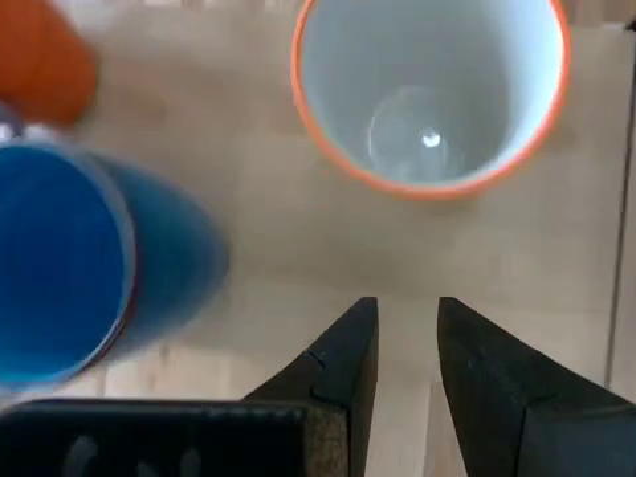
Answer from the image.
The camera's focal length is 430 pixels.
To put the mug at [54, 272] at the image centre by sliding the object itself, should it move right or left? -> right
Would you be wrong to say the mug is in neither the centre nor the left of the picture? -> yes
